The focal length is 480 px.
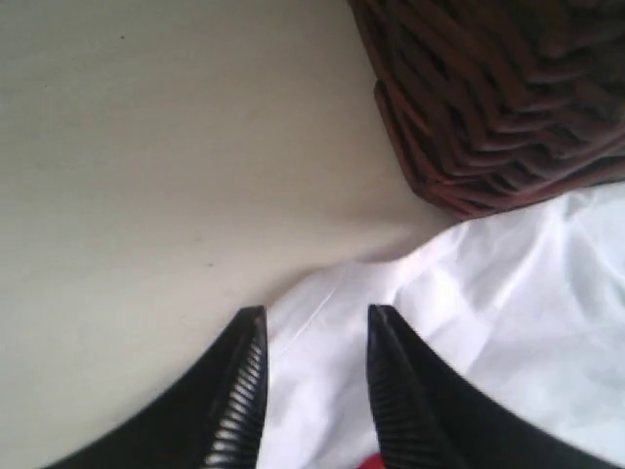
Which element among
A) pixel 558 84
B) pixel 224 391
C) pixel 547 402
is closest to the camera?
pixel 224 391

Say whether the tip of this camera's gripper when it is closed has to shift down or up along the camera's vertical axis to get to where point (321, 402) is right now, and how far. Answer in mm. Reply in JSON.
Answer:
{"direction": "down", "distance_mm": 50}

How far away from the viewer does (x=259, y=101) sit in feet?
0.808

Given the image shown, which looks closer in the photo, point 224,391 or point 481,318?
point 224,391

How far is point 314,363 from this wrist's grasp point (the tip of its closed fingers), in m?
0.100

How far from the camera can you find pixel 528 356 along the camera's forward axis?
205mm

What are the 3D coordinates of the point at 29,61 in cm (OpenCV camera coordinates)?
(-15.4, -8.3, 26.6)

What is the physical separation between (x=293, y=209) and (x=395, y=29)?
0.304 ft

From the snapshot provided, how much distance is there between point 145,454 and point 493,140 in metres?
0.126

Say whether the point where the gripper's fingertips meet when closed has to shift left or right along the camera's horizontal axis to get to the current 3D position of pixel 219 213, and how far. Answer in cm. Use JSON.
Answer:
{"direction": "left", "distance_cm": 4.6}

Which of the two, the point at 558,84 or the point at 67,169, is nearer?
the point at 558,84

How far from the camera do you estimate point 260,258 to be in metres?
0.227

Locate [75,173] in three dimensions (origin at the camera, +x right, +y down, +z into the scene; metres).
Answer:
(-0.120, -0.020, 0.247)

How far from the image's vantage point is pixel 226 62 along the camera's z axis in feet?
0.833

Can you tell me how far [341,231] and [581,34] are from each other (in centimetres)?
14.3

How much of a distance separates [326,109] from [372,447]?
0.510ft

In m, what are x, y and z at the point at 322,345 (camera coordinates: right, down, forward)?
(0.005, 0.059, 0.215)

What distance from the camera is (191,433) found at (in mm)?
67

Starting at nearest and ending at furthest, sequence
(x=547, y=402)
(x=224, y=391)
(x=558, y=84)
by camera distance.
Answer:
(x=224, y=391) < (x=558, y=84) < (x=547, y=402)

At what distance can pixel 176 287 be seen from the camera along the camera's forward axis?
228mm

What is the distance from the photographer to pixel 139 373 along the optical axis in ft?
0.722

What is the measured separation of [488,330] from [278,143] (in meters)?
0.130

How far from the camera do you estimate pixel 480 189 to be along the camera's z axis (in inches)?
7.40

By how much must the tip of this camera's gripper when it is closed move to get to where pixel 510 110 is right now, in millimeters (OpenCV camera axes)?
(52, -59, 11)

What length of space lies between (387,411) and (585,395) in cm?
14.8

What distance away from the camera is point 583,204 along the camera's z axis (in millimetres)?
218
